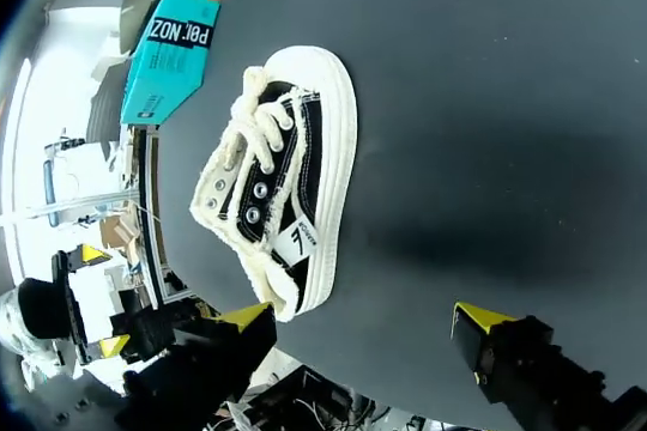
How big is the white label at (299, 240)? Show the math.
Physical span: about 3.5 cm
Edges: (281, 255), (314, 228)
Apparent span = sqrt((314 - 281)^2 + (255 - 228)^2) = 43 px
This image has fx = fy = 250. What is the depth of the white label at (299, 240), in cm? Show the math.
Distance from the camera = focal length * physical span / apparent span = 250 * 3.5 / 43 = 20.3 cm
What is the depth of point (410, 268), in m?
0.201
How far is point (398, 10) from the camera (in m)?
0.174
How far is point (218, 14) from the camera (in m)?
0.355
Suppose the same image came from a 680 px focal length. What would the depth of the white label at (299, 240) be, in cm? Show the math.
Distance from the camera = focal length * physical span / apparent span = 680 * 3.5 / 43 = 55.3 cm
